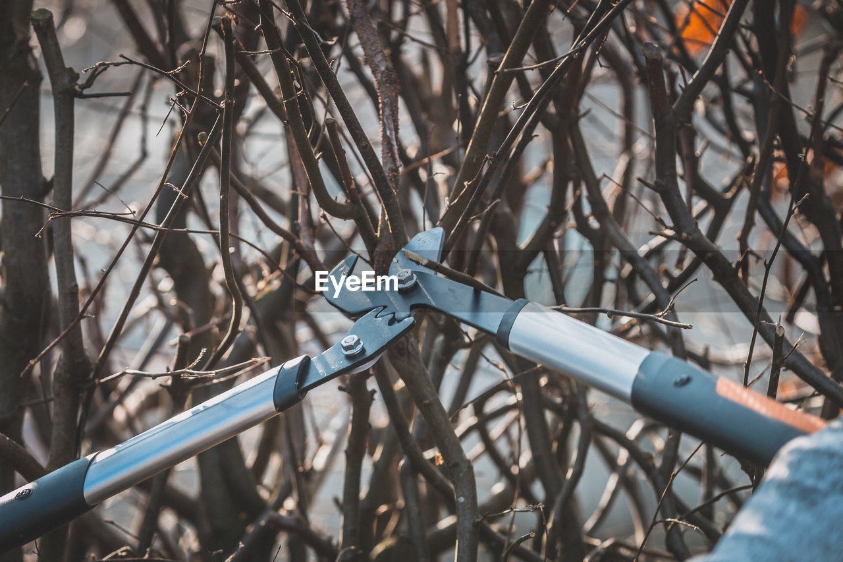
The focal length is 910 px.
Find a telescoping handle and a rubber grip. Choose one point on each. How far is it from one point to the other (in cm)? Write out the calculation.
Telescoping handle: at (656, 384), depth ≈ 52.5 cm
Rubber grip: at (717, 408), depth ≈ 51.0 cm
Offset across the image ≈ 3.2 cm
Depth offset = 52.5 − 51.0 = 1.5 cm
Total distance = √(offset across the image² + depth offset²) = √(3.2² + 1.5²) = 3.5 cm
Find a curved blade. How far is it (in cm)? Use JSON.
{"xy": [344, 294], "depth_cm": 67.4}
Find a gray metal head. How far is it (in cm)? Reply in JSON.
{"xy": [396, 268], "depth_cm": 66.7}
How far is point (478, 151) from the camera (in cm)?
80.2
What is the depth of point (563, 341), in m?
0.556
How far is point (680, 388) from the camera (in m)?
0.519
